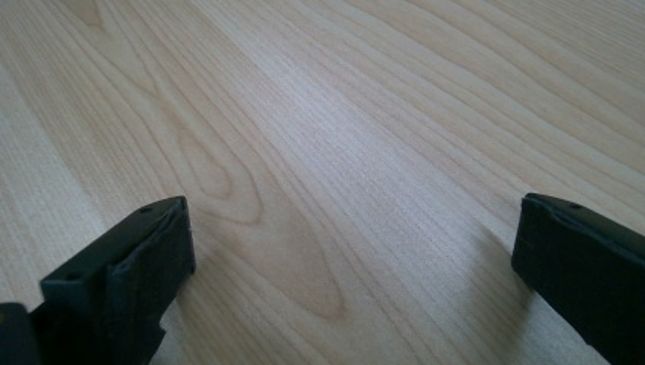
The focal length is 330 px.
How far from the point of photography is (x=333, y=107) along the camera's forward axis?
0.400 ft

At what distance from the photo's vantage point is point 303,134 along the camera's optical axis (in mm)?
117

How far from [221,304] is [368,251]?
44mm

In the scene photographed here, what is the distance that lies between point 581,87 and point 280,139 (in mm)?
117

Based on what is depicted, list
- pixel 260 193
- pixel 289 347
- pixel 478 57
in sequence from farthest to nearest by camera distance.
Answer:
pixel 478 57, pixel 260 193, pixel 289 347

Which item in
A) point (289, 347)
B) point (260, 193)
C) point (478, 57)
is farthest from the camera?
point (478, 57)

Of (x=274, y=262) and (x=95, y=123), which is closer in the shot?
(x=274, y=262)

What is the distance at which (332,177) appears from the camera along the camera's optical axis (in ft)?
0.357

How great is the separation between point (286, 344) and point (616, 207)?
0.109 m

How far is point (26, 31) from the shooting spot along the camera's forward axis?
0.142 metres

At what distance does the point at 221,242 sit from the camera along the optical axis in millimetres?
99

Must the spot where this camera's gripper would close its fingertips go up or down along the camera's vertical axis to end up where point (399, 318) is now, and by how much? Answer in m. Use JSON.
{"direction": "down", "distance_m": 0.030}

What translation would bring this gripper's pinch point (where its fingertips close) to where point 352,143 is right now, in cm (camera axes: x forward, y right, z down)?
(0.2, 0.2, -2.0)

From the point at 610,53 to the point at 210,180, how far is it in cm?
16.5

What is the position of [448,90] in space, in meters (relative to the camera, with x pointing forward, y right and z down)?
(0.125, 0.048, -0.035)

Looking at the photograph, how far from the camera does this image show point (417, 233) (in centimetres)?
10.0

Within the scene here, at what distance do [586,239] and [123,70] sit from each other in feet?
0.516

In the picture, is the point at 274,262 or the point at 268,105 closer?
the point at 274,262

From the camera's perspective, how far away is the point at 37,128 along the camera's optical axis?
11.8 cm

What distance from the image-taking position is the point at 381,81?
0.419ft

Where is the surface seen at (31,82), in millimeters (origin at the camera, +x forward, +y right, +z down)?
(128, -114, -39)

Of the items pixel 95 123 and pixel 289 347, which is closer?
pixel 289 347

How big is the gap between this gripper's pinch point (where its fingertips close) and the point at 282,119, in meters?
0.038

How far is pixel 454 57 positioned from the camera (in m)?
0.133

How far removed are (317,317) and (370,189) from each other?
0.042 m

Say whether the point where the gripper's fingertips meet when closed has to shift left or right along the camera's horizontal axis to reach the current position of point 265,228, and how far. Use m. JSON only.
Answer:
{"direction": "left", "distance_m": 0.026}

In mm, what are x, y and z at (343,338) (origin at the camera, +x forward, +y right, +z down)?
(87, 6, 41)
